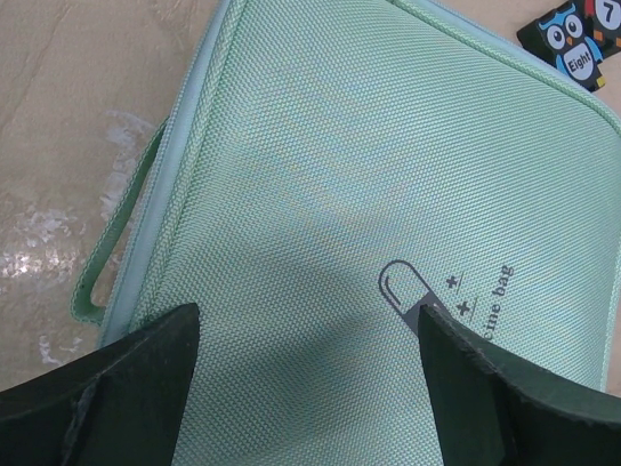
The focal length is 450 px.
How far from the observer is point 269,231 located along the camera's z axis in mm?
155

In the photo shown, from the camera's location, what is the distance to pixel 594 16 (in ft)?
1.086

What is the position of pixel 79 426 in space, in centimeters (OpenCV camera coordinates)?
(-4.0, 3.4, 7.8)

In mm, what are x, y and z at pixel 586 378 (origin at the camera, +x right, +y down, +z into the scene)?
(126, 66, 194)

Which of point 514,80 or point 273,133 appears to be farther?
point 514,80

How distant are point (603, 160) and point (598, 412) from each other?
193 mm

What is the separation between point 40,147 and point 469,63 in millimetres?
202

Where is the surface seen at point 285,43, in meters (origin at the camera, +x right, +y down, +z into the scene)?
(-0.009, -0.069, 0.163)

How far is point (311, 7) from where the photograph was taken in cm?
16.7

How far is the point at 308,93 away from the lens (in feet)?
0.539

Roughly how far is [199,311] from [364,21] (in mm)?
126

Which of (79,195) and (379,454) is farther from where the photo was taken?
(79,195)

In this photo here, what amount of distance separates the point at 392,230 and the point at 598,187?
11.8cm

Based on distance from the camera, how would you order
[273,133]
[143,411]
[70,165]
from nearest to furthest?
[143,411] → [273,133] → [70,165]

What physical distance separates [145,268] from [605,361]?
20.6cm

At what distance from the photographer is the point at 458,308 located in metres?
0.176

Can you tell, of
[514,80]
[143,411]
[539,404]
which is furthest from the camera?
[514,80]

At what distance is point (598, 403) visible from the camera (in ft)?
0.220

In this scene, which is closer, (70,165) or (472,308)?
(472,308)

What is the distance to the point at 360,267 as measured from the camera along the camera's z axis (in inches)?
6.50

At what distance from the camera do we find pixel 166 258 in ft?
0.465

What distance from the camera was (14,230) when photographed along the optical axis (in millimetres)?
210

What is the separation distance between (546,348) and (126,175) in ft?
0.706
